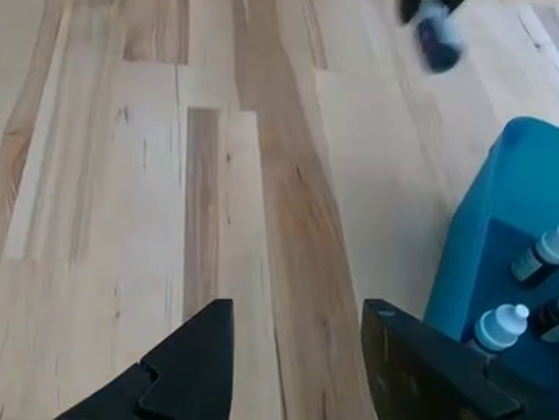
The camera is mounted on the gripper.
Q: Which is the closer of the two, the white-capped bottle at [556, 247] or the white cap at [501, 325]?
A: white cap
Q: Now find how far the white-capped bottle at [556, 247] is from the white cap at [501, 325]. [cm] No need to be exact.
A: 7
